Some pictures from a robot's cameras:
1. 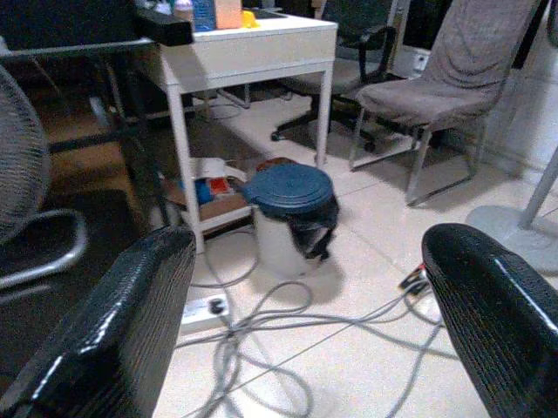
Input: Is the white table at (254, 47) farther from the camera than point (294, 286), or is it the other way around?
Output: point (294, 286)
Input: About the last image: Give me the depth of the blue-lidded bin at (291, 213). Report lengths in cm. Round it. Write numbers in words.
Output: ninety-eight centimetres
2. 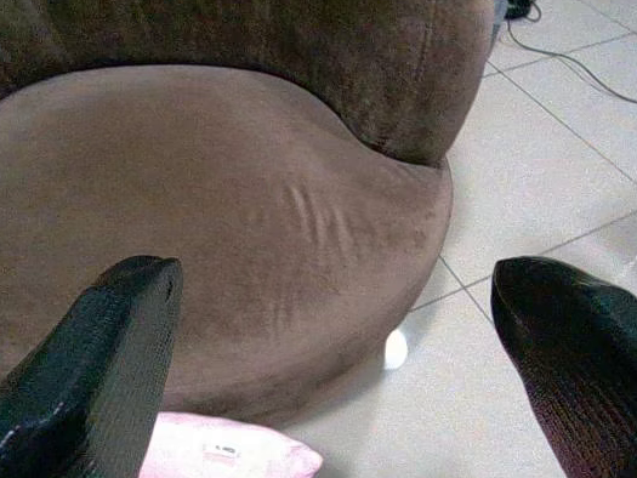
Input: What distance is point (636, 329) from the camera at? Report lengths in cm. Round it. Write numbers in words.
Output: seven centimetres
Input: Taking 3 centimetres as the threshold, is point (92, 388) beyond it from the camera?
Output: yes
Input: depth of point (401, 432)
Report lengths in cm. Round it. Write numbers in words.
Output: eighty centimetres
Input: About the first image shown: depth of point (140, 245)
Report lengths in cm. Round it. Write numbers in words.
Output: eight centimetres
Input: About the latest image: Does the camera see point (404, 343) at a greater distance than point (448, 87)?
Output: yes
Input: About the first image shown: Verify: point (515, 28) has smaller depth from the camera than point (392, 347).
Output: no
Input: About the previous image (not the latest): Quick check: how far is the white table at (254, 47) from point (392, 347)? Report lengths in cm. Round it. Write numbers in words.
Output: ninety-two centimetres
